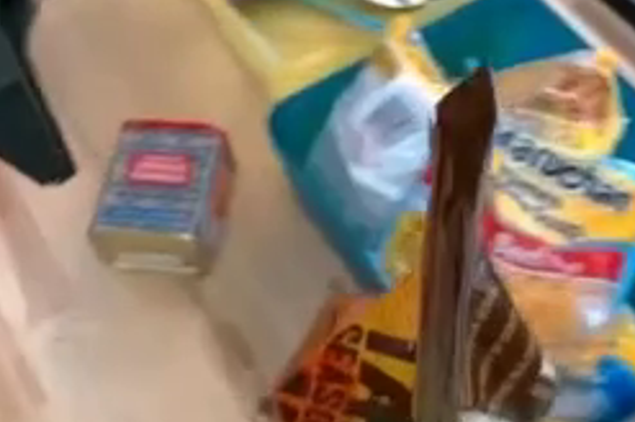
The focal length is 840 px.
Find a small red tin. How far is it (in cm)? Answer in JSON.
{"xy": [160, 196], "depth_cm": 47.8}
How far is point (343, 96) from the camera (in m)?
0.471
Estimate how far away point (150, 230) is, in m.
0.468
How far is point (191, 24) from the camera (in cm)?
59.8
